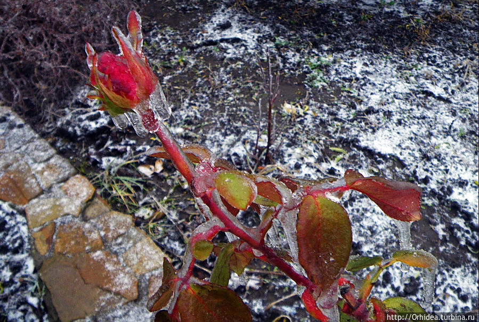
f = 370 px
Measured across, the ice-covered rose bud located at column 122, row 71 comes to 1.1 in.
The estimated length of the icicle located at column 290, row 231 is 1.1 in.
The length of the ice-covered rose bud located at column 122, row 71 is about 1.7 in.
